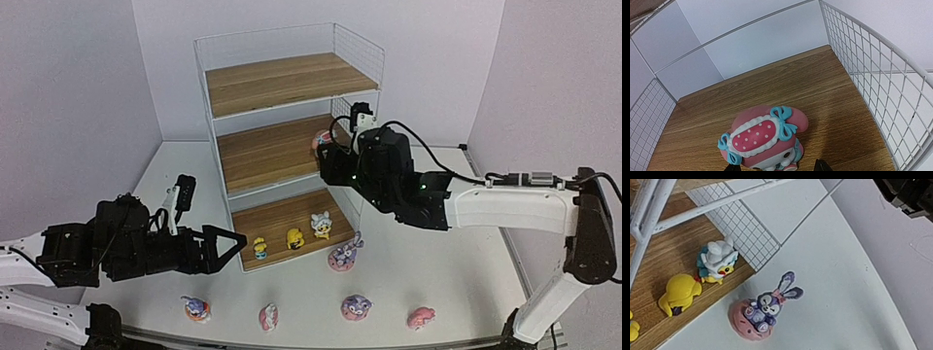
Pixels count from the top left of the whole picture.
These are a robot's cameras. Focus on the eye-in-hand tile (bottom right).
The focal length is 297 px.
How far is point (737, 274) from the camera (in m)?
0.439
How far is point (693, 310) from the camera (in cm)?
36.3
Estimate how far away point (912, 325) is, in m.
0.736
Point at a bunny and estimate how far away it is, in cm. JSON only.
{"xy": [764, 311], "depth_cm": 40.2}
